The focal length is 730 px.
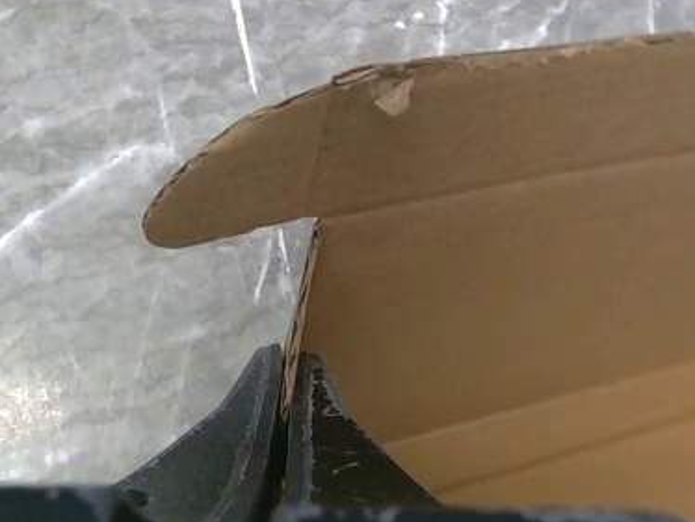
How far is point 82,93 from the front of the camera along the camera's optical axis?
0.261 meters

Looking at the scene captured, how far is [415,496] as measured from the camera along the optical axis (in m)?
0.078

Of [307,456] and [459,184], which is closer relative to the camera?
[307,456]

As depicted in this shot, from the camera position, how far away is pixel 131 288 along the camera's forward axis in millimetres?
246

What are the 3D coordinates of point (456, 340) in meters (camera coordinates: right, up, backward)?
(0.028, -0.021, -0.189)

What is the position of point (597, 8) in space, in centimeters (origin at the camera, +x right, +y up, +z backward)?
(11.8, 12.0, -35.0)

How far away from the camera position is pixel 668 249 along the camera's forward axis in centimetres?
18.3

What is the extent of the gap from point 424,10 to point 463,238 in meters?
0.198

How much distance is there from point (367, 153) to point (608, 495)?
0.198 meters

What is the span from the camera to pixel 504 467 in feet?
0.851

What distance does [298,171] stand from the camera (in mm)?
111

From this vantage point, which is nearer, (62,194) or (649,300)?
(649,300)

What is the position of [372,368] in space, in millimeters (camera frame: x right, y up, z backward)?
(6, -28, -186)

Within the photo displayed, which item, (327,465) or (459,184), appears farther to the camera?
(459,184)

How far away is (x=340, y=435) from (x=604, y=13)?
0.314 m

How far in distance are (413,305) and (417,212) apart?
0.118 ft

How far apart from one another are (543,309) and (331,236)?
0.267 feet

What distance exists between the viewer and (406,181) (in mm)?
127

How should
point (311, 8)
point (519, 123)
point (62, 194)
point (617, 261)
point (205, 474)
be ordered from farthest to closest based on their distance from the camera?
point (311, 8), point (62, 194), point (617, 261), point (519, 123), point (205, 474)

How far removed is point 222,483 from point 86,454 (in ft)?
0.540

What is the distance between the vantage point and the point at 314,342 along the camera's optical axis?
0.161 metres

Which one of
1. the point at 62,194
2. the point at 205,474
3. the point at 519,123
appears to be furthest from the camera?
the point at 62,194

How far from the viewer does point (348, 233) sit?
0.132 meters
